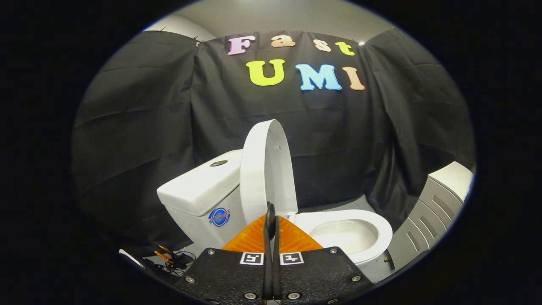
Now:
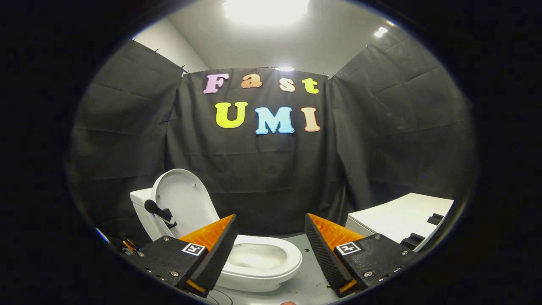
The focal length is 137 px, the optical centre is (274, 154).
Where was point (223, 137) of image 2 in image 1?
[262, 96]
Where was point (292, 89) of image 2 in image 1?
[328, 49]
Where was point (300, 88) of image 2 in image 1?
[336, 50]
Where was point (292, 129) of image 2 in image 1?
[339, 86]
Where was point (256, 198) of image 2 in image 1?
[307, 162]
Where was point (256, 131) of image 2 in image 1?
[301, 87]
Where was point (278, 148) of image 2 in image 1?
[328, 105]
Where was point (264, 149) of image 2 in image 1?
[313, 106]
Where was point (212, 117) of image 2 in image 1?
[245, 76]
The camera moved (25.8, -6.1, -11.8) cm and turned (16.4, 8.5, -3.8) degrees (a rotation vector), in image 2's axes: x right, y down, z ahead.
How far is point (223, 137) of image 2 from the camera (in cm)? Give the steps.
Same point in image 1: (262, 96)
Lens distortion: too large to triangulate
Depth by eye ≈ 118.5 cm
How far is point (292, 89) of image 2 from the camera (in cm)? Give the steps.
Same point in image 1: (328, 49)
Lens distortion: too large to triangulate
Depth by eye ≈ 136.9 cm
